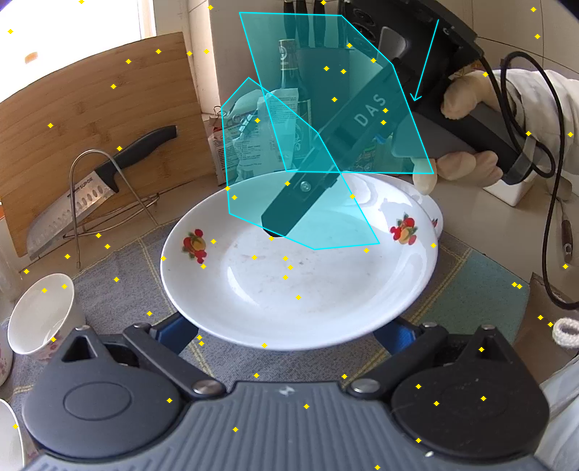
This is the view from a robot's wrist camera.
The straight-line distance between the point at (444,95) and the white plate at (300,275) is 15 centimetres.
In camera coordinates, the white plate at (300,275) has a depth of 17 centimetres.
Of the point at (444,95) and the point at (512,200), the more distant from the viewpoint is the point at (512,200).
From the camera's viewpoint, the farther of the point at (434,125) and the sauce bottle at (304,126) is the sauce bottle at (304,126).
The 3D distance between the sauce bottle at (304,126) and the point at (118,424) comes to 48 centimetres.
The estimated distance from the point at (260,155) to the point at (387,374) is 42 centimetres.
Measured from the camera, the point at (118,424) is 4 centimetres away.
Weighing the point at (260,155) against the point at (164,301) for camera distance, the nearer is the point at (164,301).
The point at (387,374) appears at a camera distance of 6 centimetres.
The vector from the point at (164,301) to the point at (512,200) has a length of 57 centimetres.
